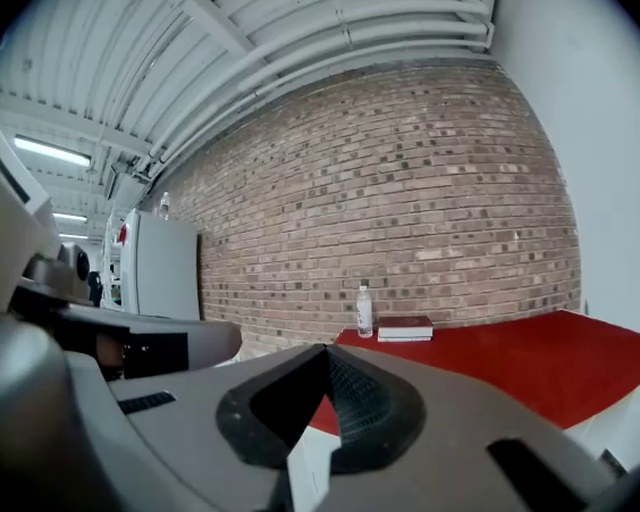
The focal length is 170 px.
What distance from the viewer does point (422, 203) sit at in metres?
0.745

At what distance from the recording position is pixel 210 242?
4.370 feet

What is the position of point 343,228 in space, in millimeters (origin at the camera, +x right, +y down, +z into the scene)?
(121, -142, 892)

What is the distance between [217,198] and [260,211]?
573 millimetres

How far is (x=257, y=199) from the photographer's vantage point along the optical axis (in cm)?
114.6

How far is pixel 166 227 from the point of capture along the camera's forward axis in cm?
106.3

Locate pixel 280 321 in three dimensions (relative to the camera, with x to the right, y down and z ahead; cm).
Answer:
(-24.1, 40.2, 100.5)

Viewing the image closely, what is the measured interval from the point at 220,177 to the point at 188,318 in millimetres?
1223

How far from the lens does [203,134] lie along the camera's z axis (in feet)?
4.828

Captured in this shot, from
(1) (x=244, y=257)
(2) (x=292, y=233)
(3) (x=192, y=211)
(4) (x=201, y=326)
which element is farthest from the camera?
(3) (x=192, y=211)

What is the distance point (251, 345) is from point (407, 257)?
1.149m

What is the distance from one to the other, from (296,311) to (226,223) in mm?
888

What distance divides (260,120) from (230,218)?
878mm

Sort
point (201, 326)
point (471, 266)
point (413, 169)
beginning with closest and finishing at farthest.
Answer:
point (201, 326)
point (471, 266)
point (413, 169)

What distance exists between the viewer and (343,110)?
0.939 meters

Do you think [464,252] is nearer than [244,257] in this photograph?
Yes

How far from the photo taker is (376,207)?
83.2 centimetres

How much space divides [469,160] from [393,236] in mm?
586

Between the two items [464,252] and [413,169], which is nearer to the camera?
[464,252]

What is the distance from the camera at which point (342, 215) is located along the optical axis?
0.899m

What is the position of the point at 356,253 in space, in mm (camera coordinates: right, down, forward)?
(185, -12, 855)

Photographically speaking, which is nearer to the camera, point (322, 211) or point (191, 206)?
point (322, 211)

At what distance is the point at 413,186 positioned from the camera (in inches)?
30.11
